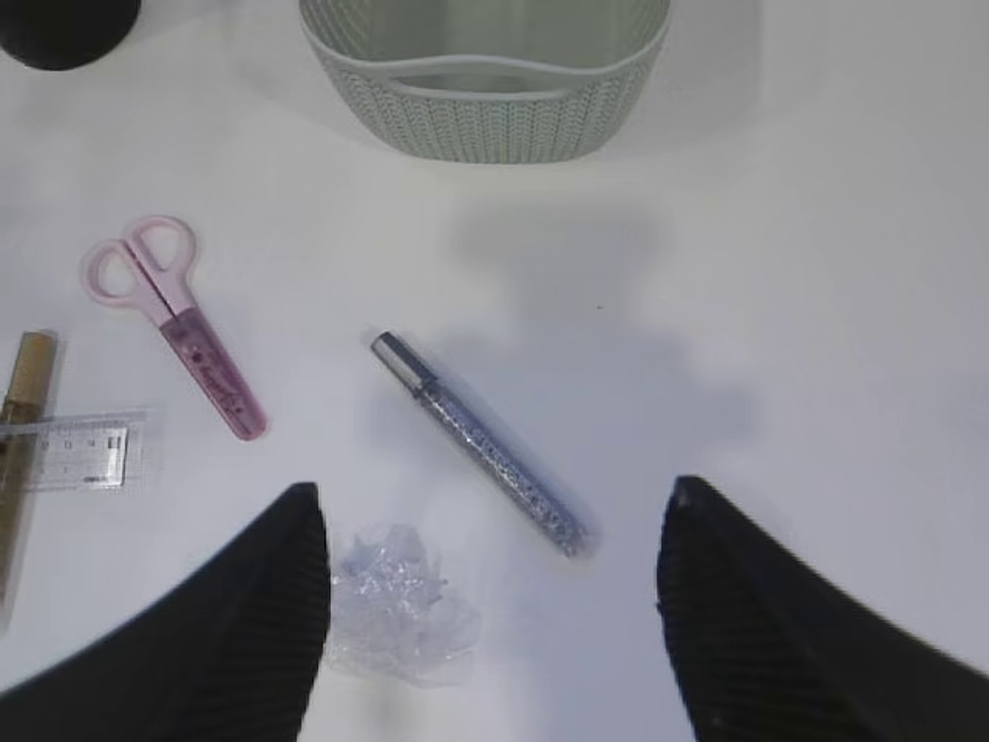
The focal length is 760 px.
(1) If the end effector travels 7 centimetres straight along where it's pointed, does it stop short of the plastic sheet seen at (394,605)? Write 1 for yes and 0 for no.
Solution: 1
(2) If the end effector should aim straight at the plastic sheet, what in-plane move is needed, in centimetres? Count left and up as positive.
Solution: 3.8, -15.9
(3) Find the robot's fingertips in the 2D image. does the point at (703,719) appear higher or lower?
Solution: lower
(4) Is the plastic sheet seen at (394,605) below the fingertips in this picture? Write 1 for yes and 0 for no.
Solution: 1
